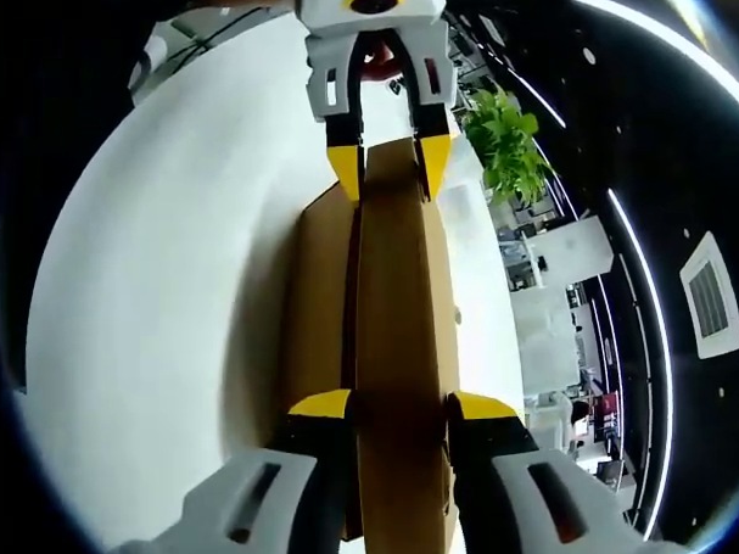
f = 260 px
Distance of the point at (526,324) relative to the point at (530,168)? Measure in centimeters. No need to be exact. 68
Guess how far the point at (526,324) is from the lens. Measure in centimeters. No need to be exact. 93
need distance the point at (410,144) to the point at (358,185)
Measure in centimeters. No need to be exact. 7
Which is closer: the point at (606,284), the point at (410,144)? point at (410,144)
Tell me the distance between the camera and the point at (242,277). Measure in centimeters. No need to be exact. 20
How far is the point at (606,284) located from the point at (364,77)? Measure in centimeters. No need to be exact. 619
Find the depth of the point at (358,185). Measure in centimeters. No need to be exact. 18
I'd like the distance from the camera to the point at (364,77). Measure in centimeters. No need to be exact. 17
